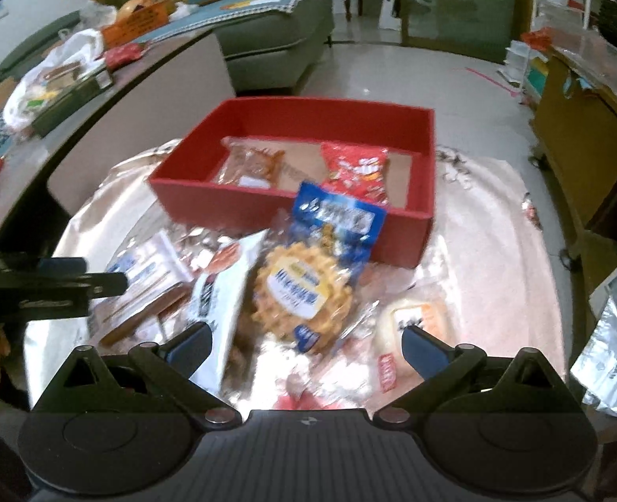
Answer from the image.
Which of the surface at 132,62 and the surface at 416,494 is at the front, depth-wise? Reply in plain English.
Closer: the surface at 416,494

Between the surface at 342,46 and the surface at 65,157, which is further from where the shot was taken? Reply in plain English.
It would be the surface at 342,46.

What's the 3D distance the surface at 456,188 to the surface at 132,62 in millimeters? Reply in plain English.
That's roughly 698 millimeters.

What is the depth value of the surface at 456,188 in millimeters? Reply in plain English.
I'd say 301 millimeters.

I need to know: is the surface at 261,244 over 170 millimeters from the camera?
Yes

Estimate the real-world distance between the surface at 342,46 and the surface at 416,494. In millimeters, please. Reply in plain English.
My estimate is 1797 millimeters.

Could you estimate how far the surface at 342,72 is from the camera in millimeters? Reply in plain English.
That's 1108 millimeters.

